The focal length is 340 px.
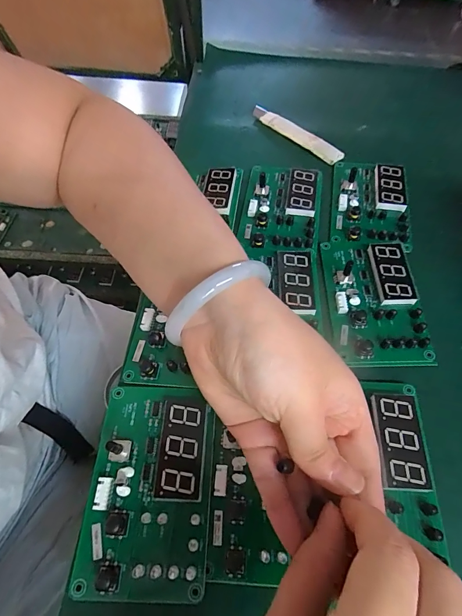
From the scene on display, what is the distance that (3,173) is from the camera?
8.88 inches

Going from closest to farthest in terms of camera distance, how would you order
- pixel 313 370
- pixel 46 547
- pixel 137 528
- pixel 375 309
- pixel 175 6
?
pixel 313 370 < pixel 137 528 < pixel 375 309 < pixel 46 547 < pixel 175 6

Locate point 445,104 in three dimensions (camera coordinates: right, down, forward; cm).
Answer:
(28.4, -26.8, 44.7)

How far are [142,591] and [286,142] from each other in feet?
1.431

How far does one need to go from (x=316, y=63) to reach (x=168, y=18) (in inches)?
18.63

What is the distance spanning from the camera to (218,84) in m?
0.490

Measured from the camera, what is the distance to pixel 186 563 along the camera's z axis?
0.197 m

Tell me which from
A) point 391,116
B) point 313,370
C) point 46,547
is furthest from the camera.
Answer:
point 391,116

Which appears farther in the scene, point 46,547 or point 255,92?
point 255,92

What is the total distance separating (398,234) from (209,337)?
24.5cm

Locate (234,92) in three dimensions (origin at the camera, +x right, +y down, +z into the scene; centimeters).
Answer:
(0.5, -29.7, 47.6)

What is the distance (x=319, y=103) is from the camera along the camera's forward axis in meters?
0.478

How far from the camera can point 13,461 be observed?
0.281 m

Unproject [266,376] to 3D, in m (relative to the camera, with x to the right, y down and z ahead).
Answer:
(0.016, 0.030, 0.148)

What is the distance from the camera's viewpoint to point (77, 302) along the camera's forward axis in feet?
1.522

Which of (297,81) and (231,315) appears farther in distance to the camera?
(297,81)

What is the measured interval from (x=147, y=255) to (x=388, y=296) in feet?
0.649

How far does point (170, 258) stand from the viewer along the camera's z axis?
18.3cm

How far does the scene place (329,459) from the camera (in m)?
0.163

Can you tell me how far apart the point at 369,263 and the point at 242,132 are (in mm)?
243

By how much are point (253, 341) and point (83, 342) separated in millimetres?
327

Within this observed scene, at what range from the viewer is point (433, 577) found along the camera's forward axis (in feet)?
0.386
